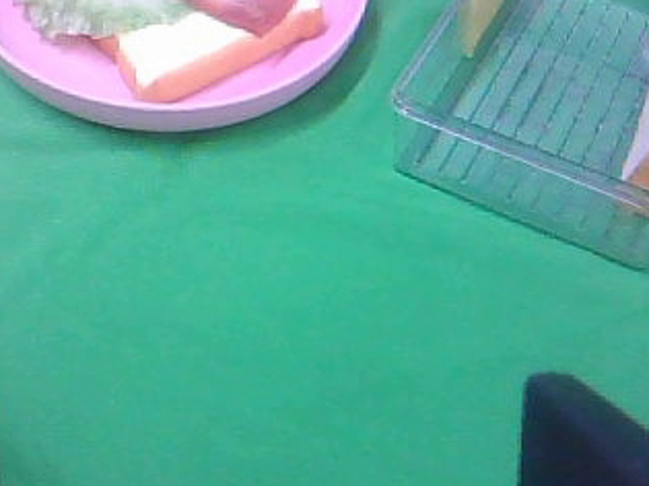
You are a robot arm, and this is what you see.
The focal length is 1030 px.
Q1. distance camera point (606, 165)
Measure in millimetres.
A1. 487 millimetres

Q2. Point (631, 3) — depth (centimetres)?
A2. 56.6 centimetres

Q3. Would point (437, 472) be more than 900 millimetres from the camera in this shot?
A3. No

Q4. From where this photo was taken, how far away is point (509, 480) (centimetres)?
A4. 38.6 centimetres

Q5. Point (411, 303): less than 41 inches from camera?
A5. Yes

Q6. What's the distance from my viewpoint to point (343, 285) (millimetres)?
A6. 433 millimetres

